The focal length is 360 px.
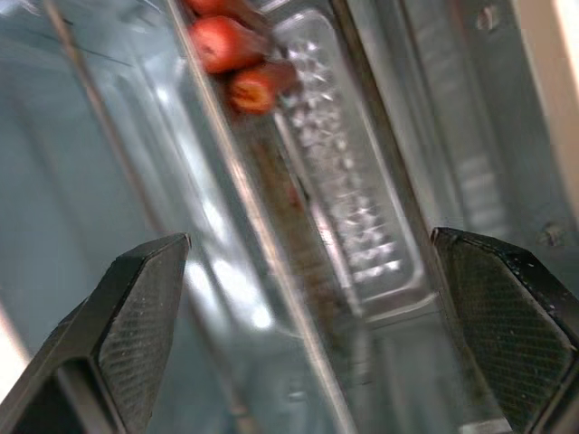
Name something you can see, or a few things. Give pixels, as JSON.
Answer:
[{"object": "silver sausage tray", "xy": [362, 235]}]

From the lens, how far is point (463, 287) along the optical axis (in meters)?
0.086

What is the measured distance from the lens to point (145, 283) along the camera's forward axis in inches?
2.76

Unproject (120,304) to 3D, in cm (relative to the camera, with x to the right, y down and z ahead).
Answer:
(-2.9, 1.5, 6.2)

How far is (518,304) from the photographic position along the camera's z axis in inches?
2.60

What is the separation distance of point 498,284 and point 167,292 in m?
0.071

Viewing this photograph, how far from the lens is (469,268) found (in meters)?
0.082

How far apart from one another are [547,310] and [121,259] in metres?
0.082

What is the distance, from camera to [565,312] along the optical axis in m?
0.060

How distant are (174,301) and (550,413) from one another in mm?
78

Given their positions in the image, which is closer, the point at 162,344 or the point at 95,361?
the point at 95,361

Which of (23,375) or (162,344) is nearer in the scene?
(23,375)

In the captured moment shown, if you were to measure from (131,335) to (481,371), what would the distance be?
7.7cm

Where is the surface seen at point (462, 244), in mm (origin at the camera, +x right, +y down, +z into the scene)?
(43, 7, 86)

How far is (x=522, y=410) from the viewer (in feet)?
0.218

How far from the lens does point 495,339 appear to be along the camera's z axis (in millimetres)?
73

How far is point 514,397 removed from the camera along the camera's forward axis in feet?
0.224
